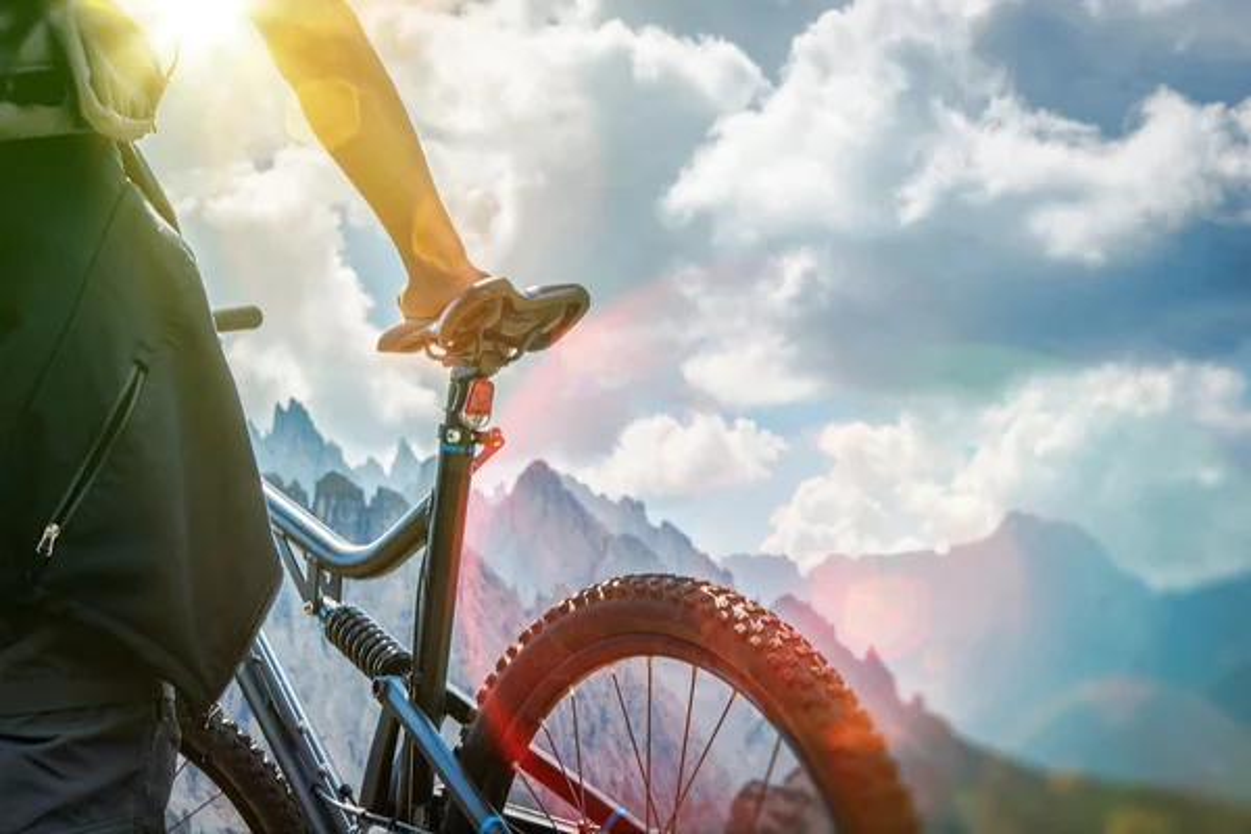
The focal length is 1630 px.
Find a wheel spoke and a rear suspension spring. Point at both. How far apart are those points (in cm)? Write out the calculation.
Wheel spoke: at (636, 753), depth ~ 159.5 cm
Rear suspension spring: at (365, 643), depth ~ 184.3 cm
Difference in the image plane ~ 31.3 cm
Depth difference = 184.3 - 159.5 = 24.8 cm
Total distance = sqrt(difference in the image plane**2 + depth difference**2) = sqrt(31.3**2 + 24.8**2) = 39.9 cm
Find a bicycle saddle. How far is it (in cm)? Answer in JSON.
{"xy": [493, 324], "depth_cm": 159.4}
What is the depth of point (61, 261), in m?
1.194
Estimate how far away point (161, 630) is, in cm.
123.9
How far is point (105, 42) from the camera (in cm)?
120.8
